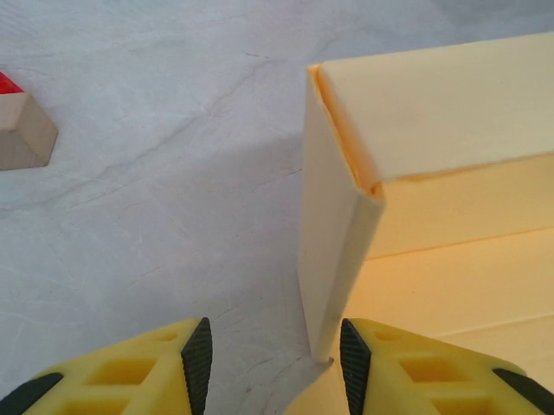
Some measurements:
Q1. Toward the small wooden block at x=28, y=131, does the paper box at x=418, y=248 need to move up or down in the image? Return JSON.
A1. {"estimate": "up"}

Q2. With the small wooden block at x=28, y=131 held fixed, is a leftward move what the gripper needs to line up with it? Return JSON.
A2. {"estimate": true}

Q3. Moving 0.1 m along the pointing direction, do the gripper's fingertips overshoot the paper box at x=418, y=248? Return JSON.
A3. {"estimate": true}

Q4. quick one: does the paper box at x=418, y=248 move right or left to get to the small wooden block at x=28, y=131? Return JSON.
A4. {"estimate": "left"}

